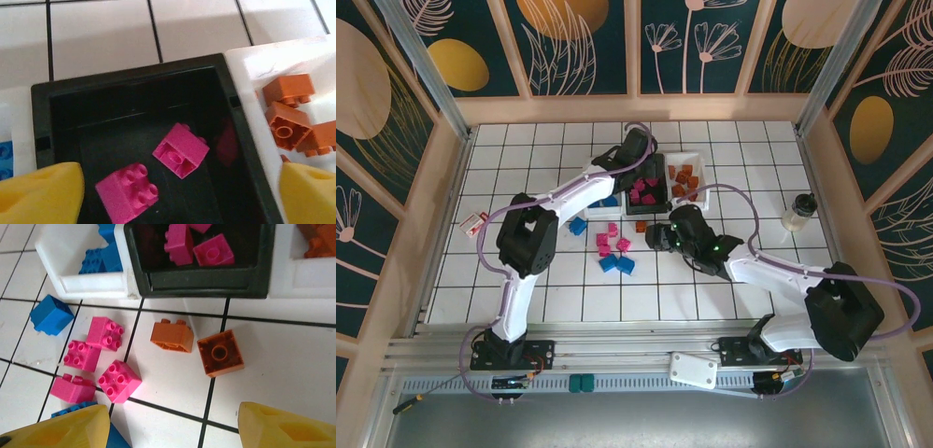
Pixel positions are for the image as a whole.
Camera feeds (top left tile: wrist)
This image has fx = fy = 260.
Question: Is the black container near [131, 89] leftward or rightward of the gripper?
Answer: Pretty sure it's left.

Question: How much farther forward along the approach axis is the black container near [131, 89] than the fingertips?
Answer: Still 7.5 cm.

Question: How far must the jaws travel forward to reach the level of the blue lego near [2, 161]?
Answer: I'd say 6.5 cm.

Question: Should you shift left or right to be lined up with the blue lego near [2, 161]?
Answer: I'm going with left.

